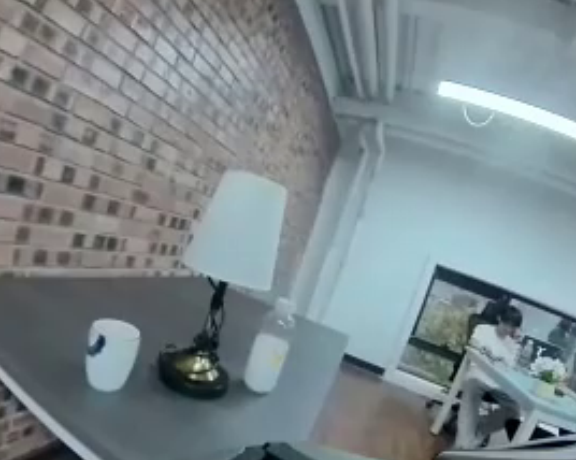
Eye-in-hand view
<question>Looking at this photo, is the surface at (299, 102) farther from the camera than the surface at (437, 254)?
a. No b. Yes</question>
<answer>a</answer>
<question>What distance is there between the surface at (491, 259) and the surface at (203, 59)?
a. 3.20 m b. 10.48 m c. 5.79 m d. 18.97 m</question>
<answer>a</answer>
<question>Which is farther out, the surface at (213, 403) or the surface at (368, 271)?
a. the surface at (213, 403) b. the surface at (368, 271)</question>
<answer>b</answer>
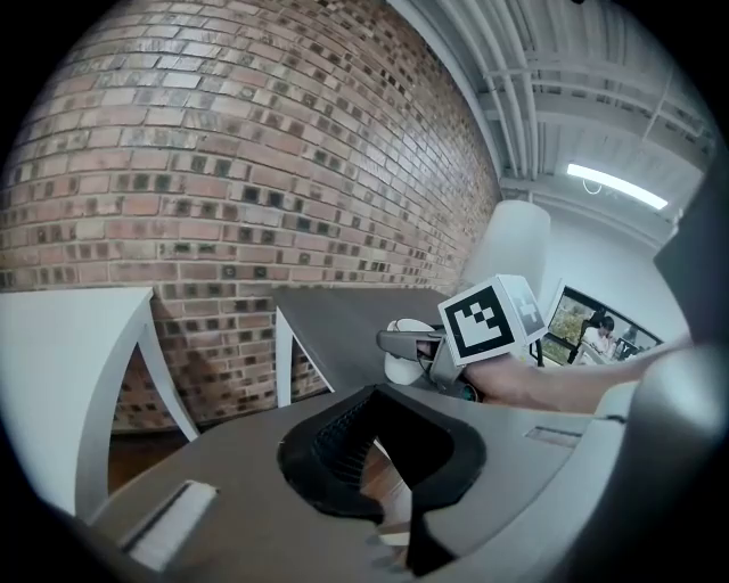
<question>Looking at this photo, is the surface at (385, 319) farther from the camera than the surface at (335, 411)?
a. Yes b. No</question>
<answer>a</answer>
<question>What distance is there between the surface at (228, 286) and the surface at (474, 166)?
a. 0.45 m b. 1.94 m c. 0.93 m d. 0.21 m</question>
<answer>b</answer>
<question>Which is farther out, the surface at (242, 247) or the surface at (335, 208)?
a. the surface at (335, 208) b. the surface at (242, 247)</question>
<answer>a</answer>
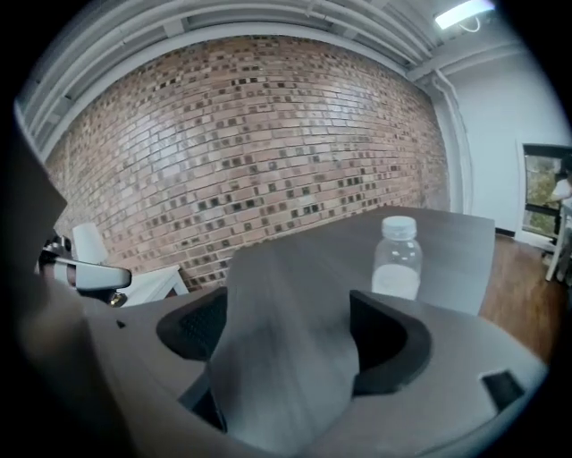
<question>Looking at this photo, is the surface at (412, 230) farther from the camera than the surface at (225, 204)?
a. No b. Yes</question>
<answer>a</answer>
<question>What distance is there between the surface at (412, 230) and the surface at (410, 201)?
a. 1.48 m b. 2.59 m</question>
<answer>a</answer>
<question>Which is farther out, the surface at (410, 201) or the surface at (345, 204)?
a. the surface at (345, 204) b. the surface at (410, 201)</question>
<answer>b</answer>
